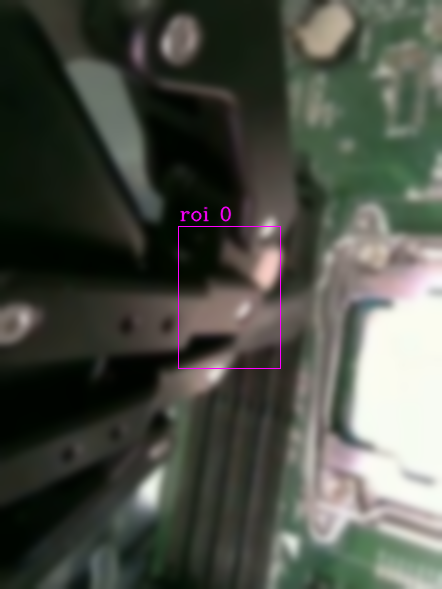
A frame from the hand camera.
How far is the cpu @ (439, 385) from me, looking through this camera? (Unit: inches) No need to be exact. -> 6
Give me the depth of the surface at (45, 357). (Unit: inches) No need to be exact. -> 3
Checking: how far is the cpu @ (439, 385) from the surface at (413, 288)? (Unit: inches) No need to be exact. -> 1
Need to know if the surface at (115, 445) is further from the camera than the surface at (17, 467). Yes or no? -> Yes.
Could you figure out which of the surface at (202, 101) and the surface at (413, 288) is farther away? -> surface at (413, 288)
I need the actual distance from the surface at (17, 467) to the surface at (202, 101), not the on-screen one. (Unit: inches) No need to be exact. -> 2
